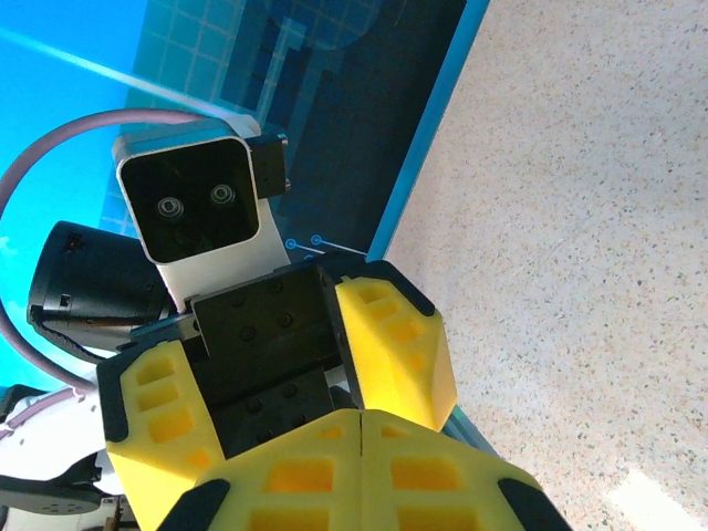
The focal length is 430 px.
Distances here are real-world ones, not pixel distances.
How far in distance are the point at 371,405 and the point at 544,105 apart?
0.41 m

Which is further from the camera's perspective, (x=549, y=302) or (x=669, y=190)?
(x=549, y=302)

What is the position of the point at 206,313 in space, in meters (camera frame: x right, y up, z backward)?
(-0.057, -0.017, -0.164)

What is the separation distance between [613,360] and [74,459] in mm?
423

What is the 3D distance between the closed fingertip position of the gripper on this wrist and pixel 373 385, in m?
0.06

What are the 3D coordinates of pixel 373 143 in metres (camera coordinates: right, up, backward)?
(0.029, 0.206, -0.703)

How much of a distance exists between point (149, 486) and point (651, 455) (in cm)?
31.4

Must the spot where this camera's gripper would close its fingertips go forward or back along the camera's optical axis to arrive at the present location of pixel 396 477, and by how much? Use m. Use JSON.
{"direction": "back", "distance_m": 0.022}

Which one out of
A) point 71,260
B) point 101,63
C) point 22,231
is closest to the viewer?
point 71,260

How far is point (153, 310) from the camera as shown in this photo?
0.726 ft

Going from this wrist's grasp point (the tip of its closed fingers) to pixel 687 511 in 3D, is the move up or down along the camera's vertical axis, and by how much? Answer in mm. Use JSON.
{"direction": "down", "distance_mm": 112}

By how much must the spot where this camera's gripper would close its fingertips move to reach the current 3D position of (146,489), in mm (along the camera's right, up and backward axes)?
(-53, -20, -13)

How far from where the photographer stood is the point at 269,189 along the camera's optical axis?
0.16 m

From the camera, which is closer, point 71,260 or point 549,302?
point 71,260

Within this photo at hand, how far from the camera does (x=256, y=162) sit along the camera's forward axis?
0.506ft

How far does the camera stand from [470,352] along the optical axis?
1.517 feet

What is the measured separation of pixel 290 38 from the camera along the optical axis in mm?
609

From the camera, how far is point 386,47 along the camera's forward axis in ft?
2.15

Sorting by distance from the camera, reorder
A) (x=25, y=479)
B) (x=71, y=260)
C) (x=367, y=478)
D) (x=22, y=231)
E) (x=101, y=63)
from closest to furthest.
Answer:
1. (x=367, y=478)
2. (x=71, y=260)
3. (x=25, y=479)
4. (x=101, y=63)
5. (x=22, y=231)

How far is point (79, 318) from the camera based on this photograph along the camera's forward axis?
8.28 inches

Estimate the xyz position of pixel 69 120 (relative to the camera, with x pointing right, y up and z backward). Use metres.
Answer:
(-0.376, 0.197, -0.562)

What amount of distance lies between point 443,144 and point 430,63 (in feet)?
0.55

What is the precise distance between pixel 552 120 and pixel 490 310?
203 mm

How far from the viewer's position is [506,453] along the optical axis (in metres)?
0.39

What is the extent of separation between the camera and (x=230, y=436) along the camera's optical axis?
0.17 m

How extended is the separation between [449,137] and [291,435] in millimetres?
582

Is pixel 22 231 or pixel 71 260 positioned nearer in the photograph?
pixel 71 260
